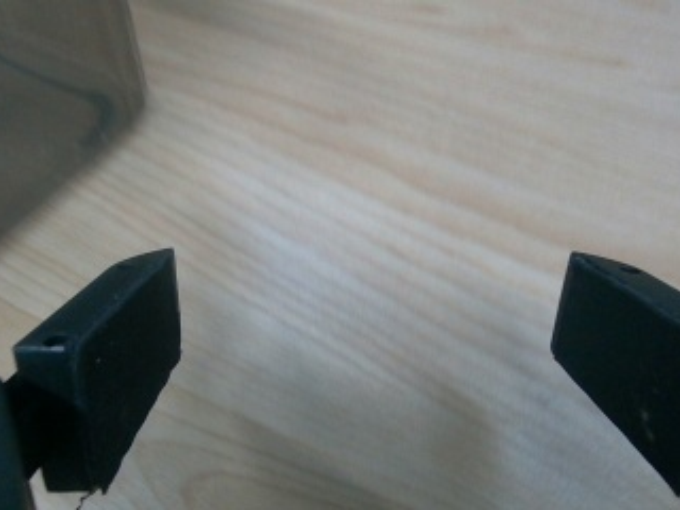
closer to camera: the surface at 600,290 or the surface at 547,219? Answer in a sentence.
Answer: Comparing the surface at 600,290 and the surface at 547,219, the smaller distance from the camera belongs to the surface at 600,290.
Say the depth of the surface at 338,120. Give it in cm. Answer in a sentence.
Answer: The camera sees the surface at 338,120 at a depth of 17.8 centimeters.
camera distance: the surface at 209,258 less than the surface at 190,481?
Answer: no
